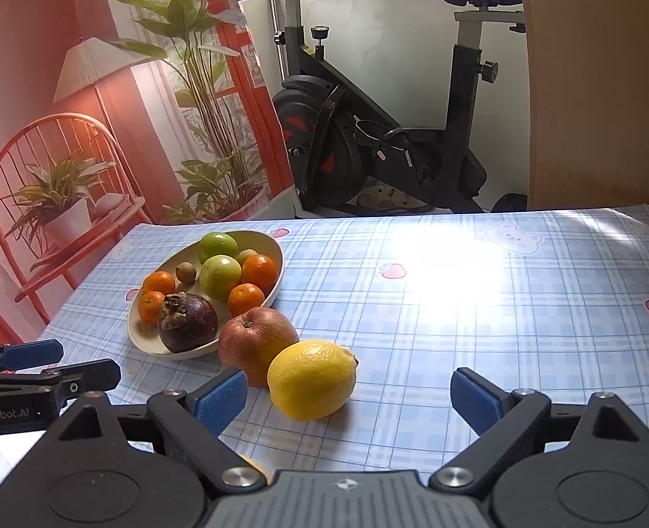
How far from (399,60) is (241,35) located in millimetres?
547

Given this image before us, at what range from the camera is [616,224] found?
0.32 metres

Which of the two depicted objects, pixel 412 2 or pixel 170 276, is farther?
pixel 412 2

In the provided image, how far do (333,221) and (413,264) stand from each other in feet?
0.50

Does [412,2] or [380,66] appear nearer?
[412,2]

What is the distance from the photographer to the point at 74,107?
27.21 inches

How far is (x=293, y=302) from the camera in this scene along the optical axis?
361mm

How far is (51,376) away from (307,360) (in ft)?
0.52

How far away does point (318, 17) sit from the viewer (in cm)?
117.5

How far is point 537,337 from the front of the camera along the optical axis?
0.819 ft

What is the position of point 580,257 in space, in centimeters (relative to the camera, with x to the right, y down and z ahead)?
(25.5, -0.9, 30.0)

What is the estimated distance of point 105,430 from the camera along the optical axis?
6.5 centimetres

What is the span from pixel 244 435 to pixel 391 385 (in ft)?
0.39

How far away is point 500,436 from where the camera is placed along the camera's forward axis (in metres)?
0.06

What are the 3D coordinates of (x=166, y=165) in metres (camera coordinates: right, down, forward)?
(-0.448, -0.279, 0.939)

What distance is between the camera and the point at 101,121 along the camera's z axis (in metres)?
0.76

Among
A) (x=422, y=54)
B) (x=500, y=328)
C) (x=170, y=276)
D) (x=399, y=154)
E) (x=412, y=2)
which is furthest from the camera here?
(x=422, y=54)

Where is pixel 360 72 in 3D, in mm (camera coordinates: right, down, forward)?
(128, -726, 1243)

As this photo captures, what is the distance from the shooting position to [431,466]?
0.657 feet

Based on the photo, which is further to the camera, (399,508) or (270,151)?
(270,151)

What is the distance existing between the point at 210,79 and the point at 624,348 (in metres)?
1.10

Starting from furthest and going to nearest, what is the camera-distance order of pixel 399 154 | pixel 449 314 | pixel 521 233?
pixel 399 154 → pixel 521 233 → pixel 449 314

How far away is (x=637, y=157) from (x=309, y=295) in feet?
1.44
